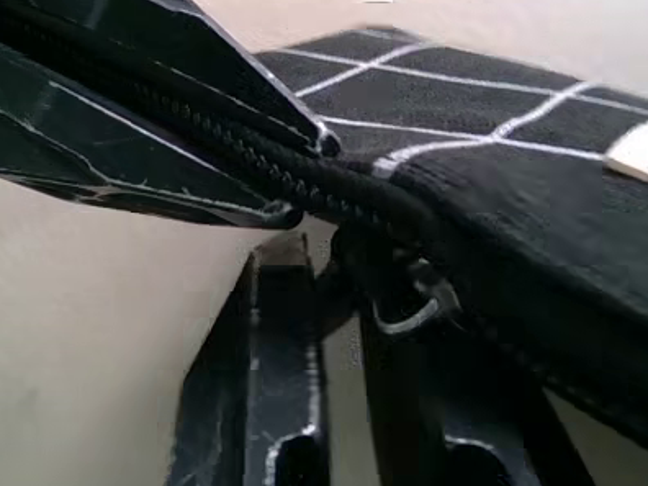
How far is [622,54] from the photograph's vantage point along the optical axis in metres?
0.18

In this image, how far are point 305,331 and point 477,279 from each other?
0.061 feet

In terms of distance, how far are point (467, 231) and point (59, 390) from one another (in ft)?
0.49

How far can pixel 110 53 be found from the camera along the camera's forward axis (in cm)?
7.6

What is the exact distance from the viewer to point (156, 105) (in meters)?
0.08

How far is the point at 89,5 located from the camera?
0.08 m

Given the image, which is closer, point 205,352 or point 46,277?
point 205,352

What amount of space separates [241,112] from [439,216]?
2.7 cm

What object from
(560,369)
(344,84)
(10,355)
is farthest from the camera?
(10,355)

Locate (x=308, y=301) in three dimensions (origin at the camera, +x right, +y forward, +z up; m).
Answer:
(-0.002, 0.074, -0.007)

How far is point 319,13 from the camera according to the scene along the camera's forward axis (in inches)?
8.78

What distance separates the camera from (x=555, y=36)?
0.630ft

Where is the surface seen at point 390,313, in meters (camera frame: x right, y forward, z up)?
(0.007, 0.071, -0.007)

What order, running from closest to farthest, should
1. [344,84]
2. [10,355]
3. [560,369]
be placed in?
[560,369] → [344,84] → [10,355]

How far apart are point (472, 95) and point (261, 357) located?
0.07m

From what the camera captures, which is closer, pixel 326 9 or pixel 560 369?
pixel 560 369

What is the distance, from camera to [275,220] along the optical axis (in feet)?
0.26

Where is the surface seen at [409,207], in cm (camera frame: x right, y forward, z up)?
(0.9, 6.6, 0.4)

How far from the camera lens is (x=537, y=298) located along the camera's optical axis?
0.06 meters

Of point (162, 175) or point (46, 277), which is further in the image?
point (46, 277)

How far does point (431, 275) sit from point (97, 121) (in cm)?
4.3

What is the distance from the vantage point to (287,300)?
7.3cm
